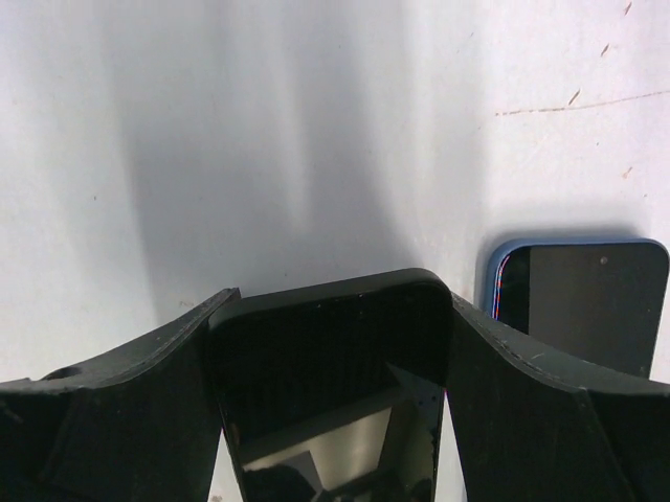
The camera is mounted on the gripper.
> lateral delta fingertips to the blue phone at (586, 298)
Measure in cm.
9.8 cm right.
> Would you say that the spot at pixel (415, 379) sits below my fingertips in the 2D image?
Yes.
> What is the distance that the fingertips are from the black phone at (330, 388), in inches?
It measures 1.3 in.
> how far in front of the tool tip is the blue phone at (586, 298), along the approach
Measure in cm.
0.6 cm forward.
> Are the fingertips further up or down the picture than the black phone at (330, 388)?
The fingertips are further up in the picture.
